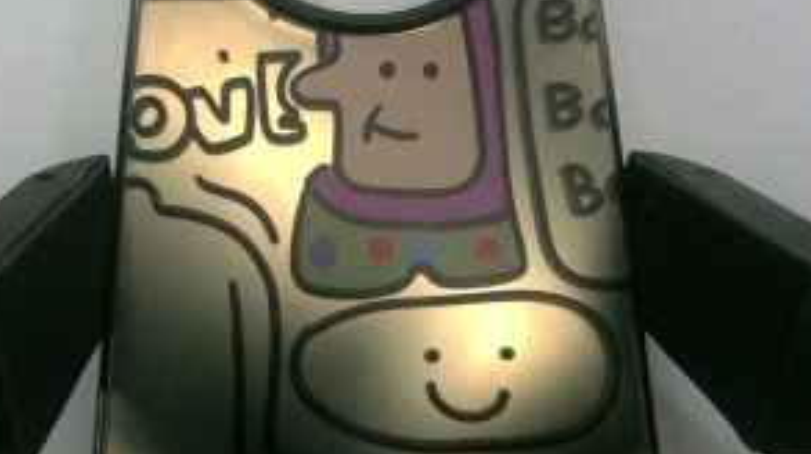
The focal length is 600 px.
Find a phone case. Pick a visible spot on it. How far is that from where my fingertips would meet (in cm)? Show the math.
Where the fingertips would meet: at (369, 245), depth ≈ 11.2 cm
Phone case: at (375, 366), depth ≈ 8.3 cm
Ahead = object depth - fingertip depth = 8.3 - 11.2 = -2.9 cm
Right of the fingertips ≈ -0.2 cm
Down from the fingertips ≈ 1.5 cm
Total distance = sqrt(ahead^2 + right^2 + down^2) = sqrt((-2.9)^2 + (-0.2)^2 + 1.5^2) = 3.3 cm
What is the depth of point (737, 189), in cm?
7.2
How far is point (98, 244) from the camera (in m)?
0.079
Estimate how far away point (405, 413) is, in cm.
8.2
